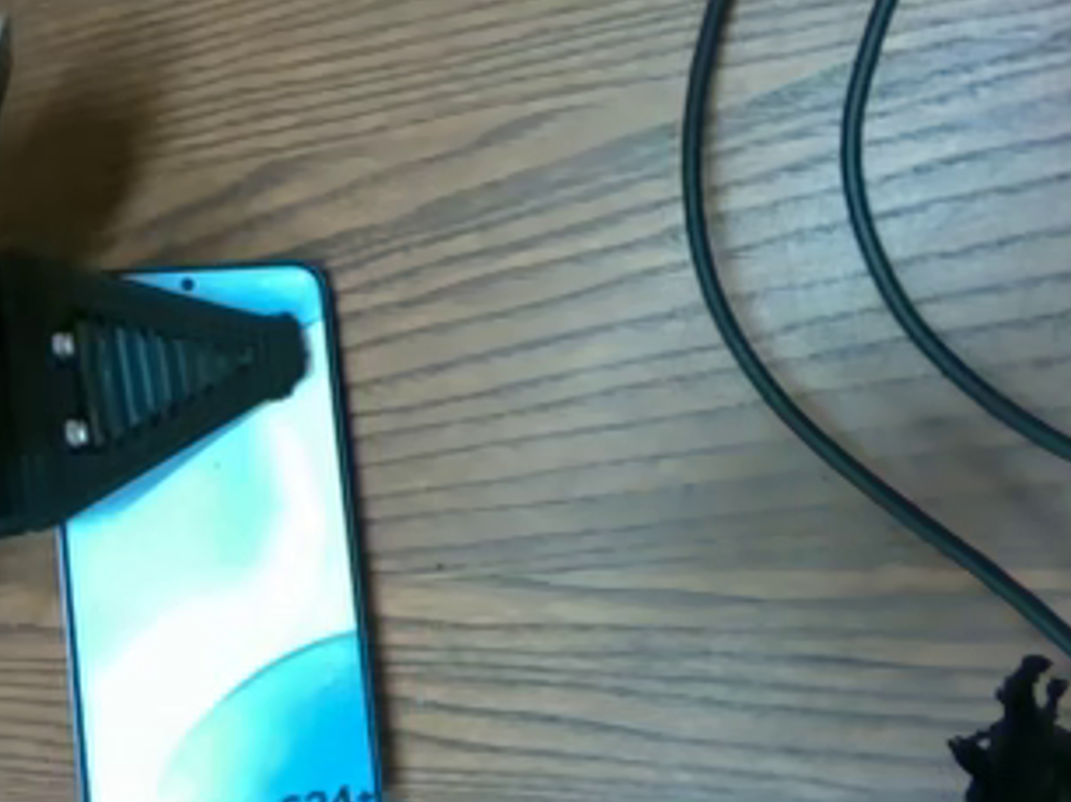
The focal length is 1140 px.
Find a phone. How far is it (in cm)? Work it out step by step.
Position in the image: (208, 562)
Endpoints: (61, 595), (357, 566)
Apparent span = sqrt((357 - 61)**2 + (595 - 566)**2) = 297 px
Physical span ~ 7.9 cm
Depth = focal length * physical span / apparent span = 1140 * 7.9 / 297 = 30.3 cm
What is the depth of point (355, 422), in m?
0.319
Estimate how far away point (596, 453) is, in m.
0.293
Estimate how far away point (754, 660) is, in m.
0.279
